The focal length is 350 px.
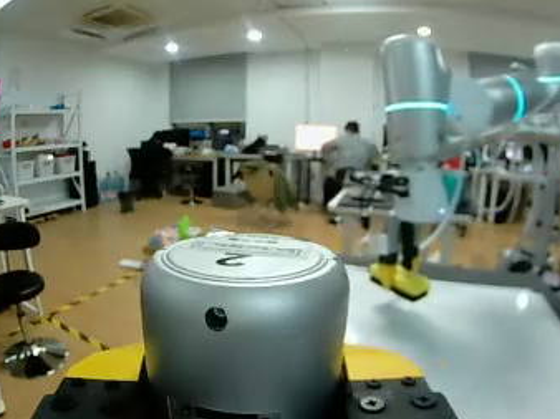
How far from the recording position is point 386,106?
0.510 m

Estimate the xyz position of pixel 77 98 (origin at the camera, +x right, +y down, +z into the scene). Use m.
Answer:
(-2.885, -1.586, 4.244)

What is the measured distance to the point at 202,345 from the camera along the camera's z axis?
68mm

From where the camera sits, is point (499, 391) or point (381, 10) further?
point (381, 10)

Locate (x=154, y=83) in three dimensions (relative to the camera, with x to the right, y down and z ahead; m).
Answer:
(-2.142, -2.183, 5.531)

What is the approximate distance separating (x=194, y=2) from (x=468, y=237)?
4123mm

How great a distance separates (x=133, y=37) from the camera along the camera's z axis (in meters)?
4.245

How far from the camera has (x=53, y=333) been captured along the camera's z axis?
1593 mm

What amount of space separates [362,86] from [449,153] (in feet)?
15.018

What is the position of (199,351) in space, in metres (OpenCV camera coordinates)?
(-0.016, 0.030, 0.068)

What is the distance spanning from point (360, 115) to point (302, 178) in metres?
1.238

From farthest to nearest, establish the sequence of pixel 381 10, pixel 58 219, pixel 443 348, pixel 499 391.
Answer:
pixel 58 219
pixel 381 10
pixel 443 348
pixel 499 391

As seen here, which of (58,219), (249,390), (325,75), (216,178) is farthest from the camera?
(216,178)

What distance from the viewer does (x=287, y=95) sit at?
5.051 metres

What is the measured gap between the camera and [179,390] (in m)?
0.070

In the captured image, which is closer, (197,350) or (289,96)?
(197,350)

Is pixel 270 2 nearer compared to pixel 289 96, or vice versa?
pixel 270 2

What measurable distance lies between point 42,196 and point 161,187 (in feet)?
6.714

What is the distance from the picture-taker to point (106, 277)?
2.438m

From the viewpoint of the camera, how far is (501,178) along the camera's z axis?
3830 millimetres

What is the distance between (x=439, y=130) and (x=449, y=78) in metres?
0.096

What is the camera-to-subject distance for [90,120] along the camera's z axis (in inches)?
180.58

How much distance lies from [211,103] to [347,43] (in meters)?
2.368
